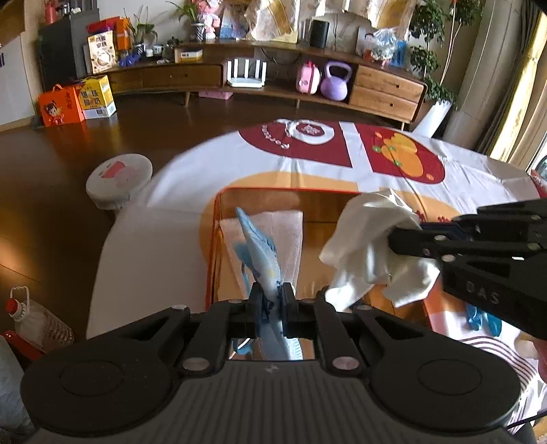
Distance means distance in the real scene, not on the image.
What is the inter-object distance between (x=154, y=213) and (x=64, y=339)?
1.945ft

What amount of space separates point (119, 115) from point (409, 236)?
2010 millimetres

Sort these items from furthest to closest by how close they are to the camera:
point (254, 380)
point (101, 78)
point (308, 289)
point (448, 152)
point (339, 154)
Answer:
point (101, 78)
point (448, 152)
point (339, 154)
point (308, 289)
point (254, 380)

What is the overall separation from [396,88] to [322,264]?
165.2 centimetres

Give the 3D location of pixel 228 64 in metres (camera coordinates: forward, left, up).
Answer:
(1.448, 0.282, 1.093)

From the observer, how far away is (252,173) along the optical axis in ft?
1.249

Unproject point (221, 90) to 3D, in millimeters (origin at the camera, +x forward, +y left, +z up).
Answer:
(1534, 334, 932)

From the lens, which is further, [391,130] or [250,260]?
[391,130]

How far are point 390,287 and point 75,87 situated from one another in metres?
2.152

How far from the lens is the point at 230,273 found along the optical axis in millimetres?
251

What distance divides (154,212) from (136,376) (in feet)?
0.961

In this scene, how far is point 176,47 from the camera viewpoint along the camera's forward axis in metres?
1.277

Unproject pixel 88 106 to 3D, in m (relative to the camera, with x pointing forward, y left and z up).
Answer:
(1.389, 1.363, 0.912)

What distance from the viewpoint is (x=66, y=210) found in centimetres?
94.7

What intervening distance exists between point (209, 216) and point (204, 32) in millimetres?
1718

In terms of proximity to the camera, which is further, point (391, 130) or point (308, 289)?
point (391, 130)

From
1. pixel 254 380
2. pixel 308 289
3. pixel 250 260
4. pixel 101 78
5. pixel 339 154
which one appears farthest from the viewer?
pixel 101 78

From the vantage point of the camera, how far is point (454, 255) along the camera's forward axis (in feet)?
0.364

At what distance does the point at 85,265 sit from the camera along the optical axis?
2.617 feet

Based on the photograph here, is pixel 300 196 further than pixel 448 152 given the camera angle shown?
No

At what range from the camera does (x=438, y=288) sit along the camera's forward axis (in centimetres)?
26.9

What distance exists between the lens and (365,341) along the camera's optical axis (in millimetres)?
74

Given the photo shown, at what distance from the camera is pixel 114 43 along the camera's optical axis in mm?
1327
